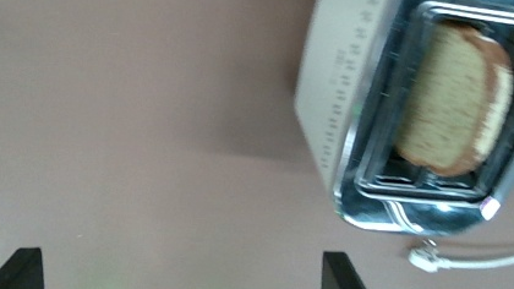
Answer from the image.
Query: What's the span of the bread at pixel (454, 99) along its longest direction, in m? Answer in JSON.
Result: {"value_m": 0.100}
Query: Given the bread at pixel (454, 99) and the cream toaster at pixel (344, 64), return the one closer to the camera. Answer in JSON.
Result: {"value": "bread"}
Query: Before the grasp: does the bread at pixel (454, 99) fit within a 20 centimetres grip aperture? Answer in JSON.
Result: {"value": true}
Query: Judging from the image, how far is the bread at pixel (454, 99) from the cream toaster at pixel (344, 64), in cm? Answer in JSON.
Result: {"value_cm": 8.9}
